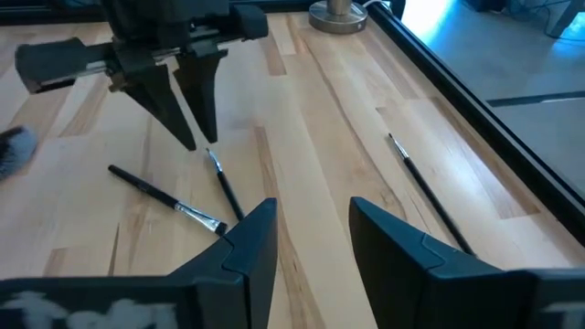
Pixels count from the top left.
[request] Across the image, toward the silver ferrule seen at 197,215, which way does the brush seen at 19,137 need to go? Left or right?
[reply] right
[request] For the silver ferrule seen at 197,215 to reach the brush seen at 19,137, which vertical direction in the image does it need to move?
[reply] up
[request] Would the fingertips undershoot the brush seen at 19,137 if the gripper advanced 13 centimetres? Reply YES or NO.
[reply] YES
